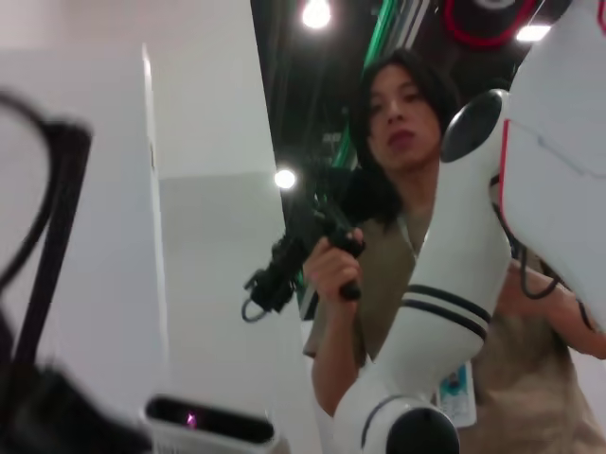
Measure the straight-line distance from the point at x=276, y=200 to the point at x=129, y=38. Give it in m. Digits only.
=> 0.83
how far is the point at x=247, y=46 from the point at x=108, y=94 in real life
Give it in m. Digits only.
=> 1.36
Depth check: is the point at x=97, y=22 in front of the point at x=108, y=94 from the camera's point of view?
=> no
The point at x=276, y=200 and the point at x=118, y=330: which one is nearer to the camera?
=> point at x=118, y=330
